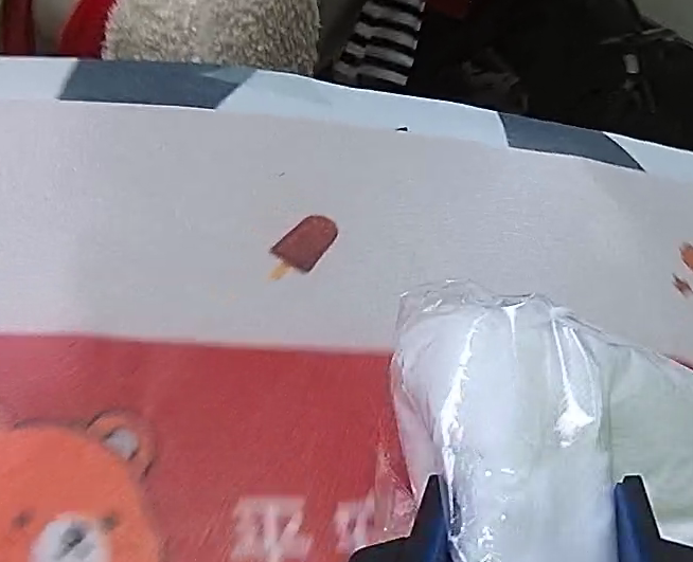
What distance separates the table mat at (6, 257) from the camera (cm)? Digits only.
25.8
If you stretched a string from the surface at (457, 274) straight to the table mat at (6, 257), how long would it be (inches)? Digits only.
8.1
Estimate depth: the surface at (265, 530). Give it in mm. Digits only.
207
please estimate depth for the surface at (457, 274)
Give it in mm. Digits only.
296
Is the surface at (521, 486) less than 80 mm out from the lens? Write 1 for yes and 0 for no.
0
